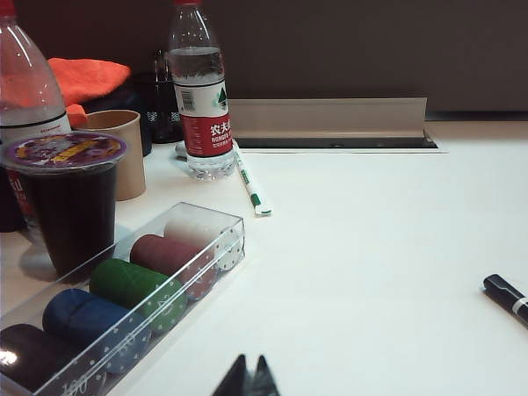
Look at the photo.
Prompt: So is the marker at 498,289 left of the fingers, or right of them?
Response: right

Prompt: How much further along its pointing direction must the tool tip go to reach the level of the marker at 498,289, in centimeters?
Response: 18.7

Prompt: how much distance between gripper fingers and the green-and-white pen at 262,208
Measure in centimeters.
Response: 36.4

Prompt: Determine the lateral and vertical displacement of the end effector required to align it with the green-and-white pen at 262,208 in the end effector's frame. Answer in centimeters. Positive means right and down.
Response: -2.4, 13.8

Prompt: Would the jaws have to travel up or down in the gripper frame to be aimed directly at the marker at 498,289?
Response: down

